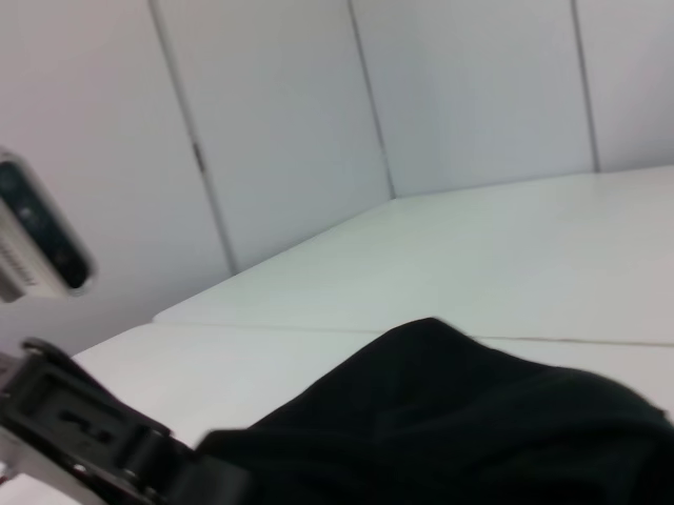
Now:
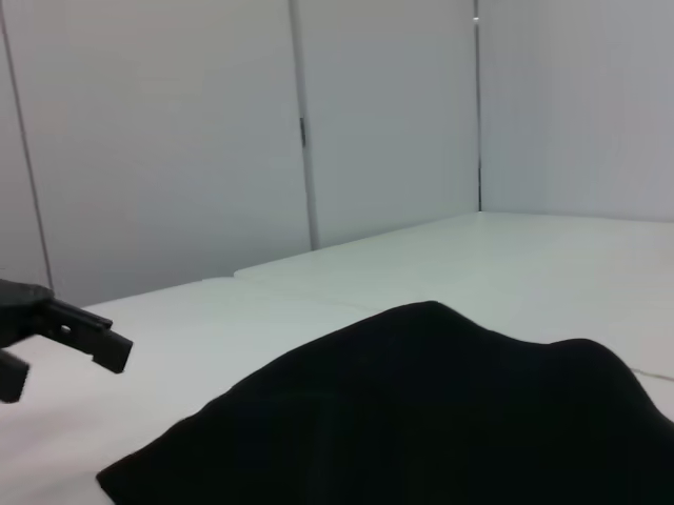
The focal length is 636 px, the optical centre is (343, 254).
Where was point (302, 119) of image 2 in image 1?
[196, 145]
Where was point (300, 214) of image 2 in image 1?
[213, 240]
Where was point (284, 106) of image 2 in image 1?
[172, 136]
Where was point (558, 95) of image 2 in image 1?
[441, 73]
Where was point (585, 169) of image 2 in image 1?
[481, 141]
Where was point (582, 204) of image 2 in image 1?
[486, 174]
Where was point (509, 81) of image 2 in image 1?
[392, 68]
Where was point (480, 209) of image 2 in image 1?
[393, 197]
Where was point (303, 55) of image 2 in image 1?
[180, 81]
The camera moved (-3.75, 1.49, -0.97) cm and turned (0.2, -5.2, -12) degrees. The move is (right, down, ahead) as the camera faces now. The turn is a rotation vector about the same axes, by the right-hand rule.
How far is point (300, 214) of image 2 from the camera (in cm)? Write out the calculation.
In image 1: (213, 240)
Lens distortion: small
Corrected for the turn = (213, 240) rotated by (-0.2, 5.2, 12) degrees = (277, 222)
Shift in x = 277 − 300 = -23 px
Pixels from centre = 277 − 343 = -66 px
Depth = (focal length × move right − pixels from centre × move ahead) / shift = (636 × (-3.75) − (-66) × (-0.97)) / (-23) = (-2385 − 64.02) / (-23) = -2449.02 / (-23) = 106.5 cm
